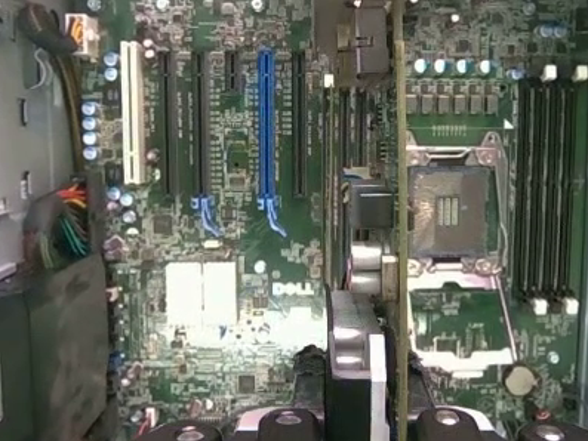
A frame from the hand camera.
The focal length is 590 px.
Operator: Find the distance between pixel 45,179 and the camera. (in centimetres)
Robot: Approx. 33.7 centimeters
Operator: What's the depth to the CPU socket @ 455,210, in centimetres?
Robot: Approx. 36.9 centimeters
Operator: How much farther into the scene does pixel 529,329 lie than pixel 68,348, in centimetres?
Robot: Approx. 7.2 centimeters
